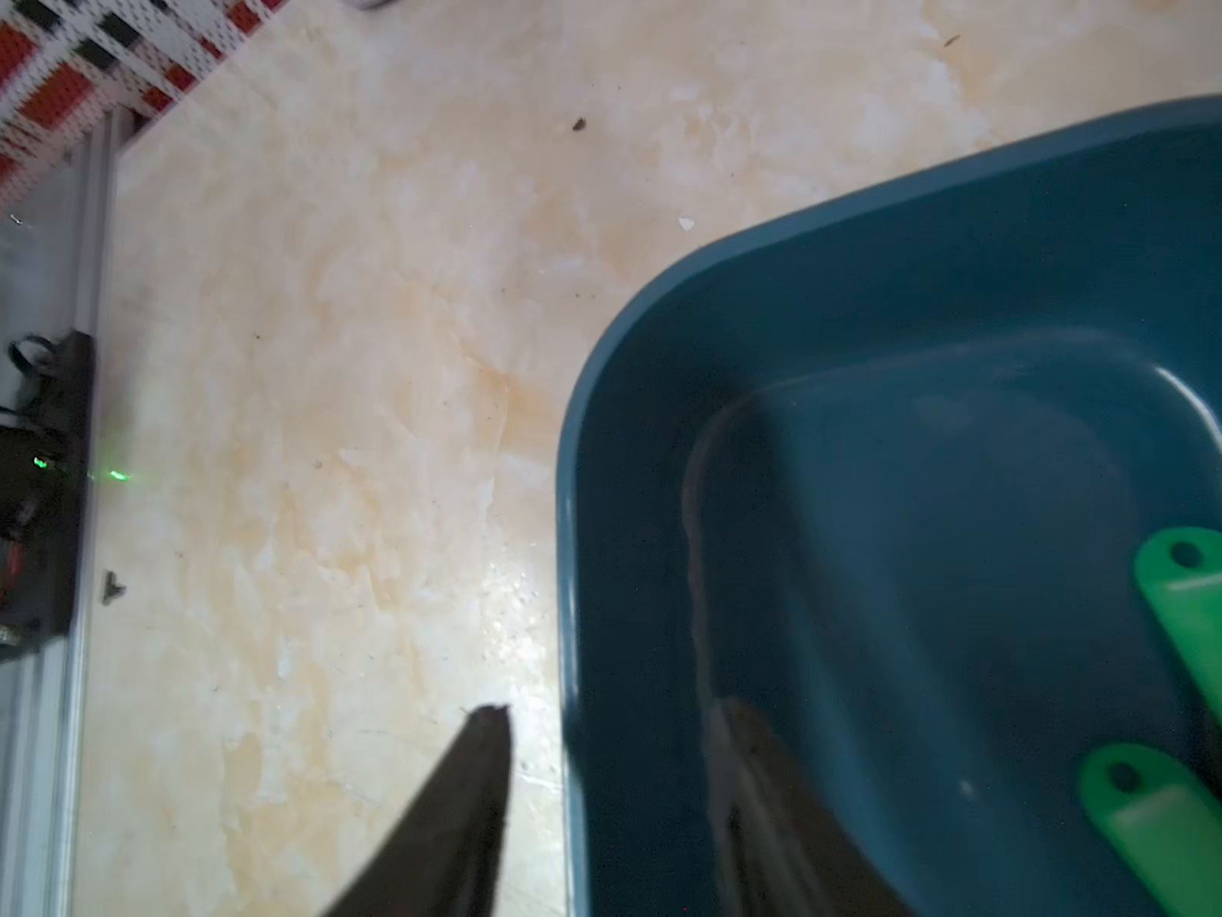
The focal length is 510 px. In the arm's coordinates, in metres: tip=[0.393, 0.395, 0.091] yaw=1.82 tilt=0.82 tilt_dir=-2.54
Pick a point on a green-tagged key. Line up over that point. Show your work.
Green-tagged key: at (1178, 838)
Where the gripper would land: (682, 697)
Error right in the image ≈ 0.103 m
Error up in the image ≈ -0.019 m
Image right, in the arm's axes = (cos(yaw), sin(yaw)) = (cos(1.82), sin(1.82)) = (-0.247, 0.969)
Image up, in the arm's axes = (-sin(yaw), cos(yaw)) = (-0.969, -0.247)
Move = error right × image right + error up × image up = 0.103 × (-0.247, 0.969) + (-0.019) × (-0.969, -0.247) = (-0.007, 0.104) m
Goal = tip + move = (0.393, 0.395) + (-0.007, 0.104) = (0.386, 0.499) m
Distance to move = √((-0.007)² + 0.104²) = 0.104 m
Lined up already (within 0.02 m)? 0.104 ≥ 0.02, so no
